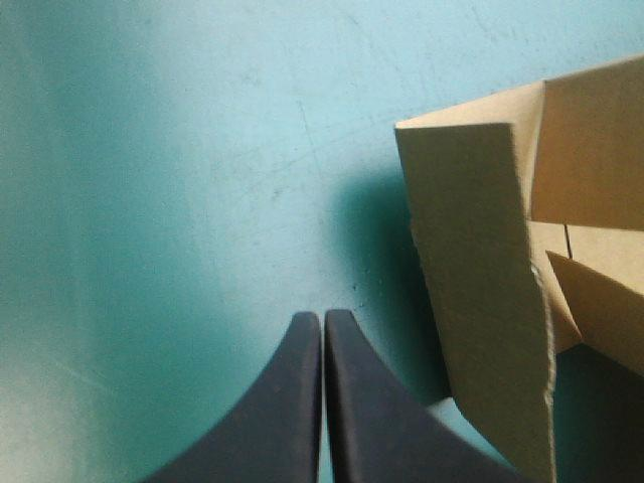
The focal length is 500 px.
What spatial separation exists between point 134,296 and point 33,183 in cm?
9.0

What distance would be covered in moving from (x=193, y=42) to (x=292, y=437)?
31.6 centimetres

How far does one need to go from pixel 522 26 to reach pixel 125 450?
0.40 m

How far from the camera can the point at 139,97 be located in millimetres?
321

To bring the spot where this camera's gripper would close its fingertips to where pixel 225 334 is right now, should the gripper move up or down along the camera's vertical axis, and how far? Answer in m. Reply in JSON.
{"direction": "down", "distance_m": 0.040}

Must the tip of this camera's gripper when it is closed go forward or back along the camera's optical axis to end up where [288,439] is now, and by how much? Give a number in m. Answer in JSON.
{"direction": "back", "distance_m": 0.052}

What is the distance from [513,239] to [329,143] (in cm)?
16.6

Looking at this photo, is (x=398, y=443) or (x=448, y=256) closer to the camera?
(x=398, y=443)

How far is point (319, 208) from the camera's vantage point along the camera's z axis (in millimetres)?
329

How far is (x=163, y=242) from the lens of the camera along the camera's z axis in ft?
1.00

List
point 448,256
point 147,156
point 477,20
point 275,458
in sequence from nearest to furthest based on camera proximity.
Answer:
point 275,458
point 448,256
point 147,156
point 477,20

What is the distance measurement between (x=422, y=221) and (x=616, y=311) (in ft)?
0.44

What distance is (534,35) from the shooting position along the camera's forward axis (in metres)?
0.39

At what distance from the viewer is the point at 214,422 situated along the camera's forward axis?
0.29m

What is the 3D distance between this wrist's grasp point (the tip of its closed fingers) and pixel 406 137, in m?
0.16

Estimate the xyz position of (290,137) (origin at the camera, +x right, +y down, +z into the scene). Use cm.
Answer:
(-1.9, -5.4, 33.6)

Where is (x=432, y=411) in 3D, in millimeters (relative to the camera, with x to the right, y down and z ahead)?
(72, 123, 317)

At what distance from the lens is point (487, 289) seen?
23.4 centimetres

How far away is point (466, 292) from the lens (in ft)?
0.83

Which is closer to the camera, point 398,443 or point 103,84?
point 398,443

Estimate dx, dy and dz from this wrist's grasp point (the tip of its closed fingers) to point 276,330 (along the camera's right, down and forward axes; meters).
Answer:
(-0.027, 0.039, 0.188)

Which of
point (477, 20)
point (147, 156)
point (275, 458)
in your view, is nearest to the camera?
point (275, 458)

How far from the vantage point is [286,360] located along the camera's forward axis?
0.301 feet

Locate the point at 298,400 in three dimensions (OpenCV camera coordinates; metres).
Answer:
(-0.003, 0.029, 0.079)

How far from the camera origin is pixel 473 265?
0.780ft

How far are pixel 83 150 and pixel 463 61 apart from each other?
27.2cm
